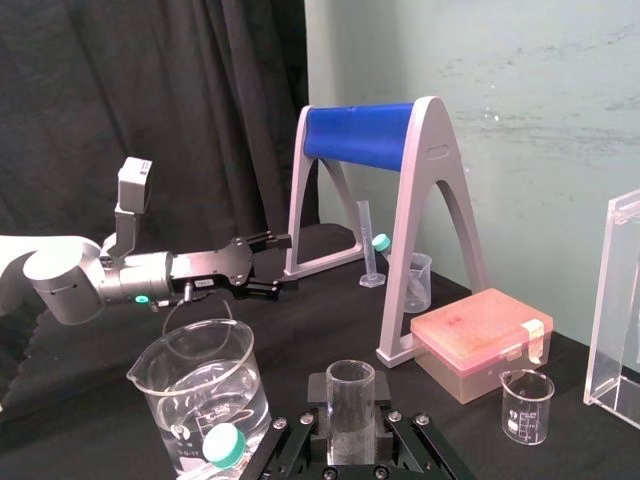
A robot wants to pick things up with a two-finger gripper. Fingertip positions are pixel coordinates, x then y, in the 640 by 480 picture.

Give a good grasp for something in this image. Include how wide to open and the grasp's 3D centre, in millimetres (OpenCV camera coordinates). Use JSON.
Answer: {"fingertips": [[485, 403], [566, 420]], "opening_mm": 62, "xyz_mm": [170, 140, 331]}

